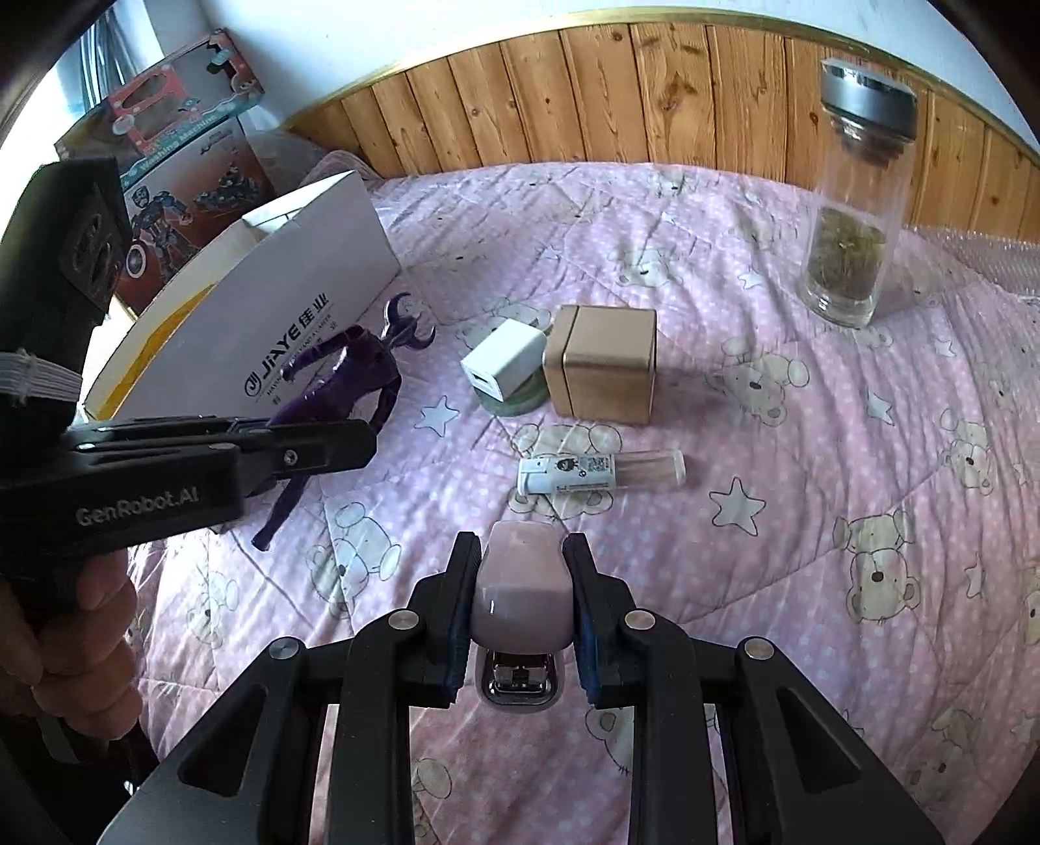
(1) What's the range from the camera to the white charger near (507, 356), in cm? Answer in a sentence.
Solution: The range from the camera to the white charger near (507, 356) is 21.4cm.
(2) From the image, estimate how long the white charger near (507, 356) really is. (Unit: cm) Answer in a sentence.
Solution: Lengthwise, the white charger near (507, 356) comes in at around 4.9cm.
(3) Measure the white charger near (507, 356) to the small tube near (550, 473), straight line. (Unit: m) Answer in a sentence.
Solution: The distance of the white charger near (507, 356) from the small tube near (550, 473) is about 0.070m.
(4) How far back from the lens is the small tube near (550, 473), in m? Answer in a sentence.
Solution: From the lens, the small tube near (550, 473) is about 0.189m away.
